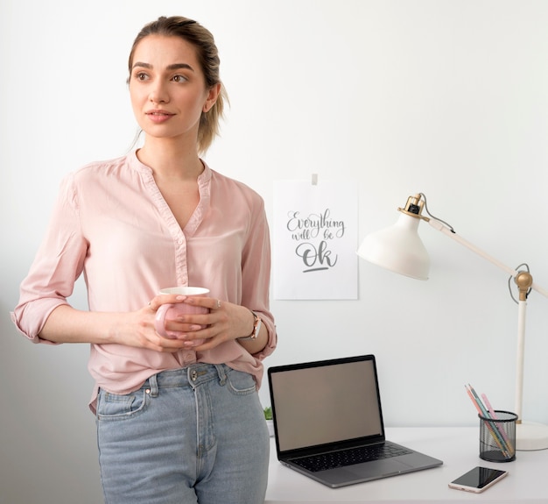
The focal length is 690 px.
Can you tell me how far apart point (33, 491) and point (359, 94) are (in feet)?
4.20

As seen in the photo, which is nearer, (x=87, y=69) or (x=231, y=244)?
(x=231, y=244)

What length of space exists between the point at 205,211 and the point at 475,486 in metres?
0.75

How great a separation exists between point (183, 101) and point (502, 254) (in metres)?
1.01

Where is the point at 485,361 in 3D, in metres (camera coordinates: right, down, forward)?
(0.54, 0.28, 1.77)

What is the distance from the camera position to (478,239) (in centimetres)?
175

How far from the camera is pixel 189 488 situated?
3.32 feet

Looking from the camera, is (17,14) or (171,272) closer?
(171,272)

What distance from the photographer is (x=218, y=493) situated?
3.42 ft

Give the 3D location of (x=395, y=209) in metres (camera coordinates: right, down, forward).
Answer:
(0.30, -0.11, 1.74)

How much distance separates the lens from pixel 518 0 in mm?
1704

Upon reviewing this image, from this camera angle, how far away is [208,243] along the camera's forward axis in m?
1.07

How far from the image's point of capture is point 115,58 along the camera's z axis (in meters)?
1.70

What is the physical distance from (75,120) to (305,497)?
1.03 meters

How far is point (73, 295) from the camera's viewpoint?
5.53 ft

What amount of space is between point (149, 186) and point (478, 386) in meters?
1.10

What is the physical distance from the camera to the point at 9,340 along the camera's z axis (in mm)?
1708

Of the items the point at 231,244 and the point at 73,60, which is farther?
the point at 73,60

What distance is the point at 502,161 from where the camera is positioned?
1.74 m

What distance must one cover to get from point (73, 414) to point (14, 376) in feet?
0.57

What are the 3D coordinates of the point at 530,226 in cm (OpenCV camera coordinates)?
(64, -6, 174)
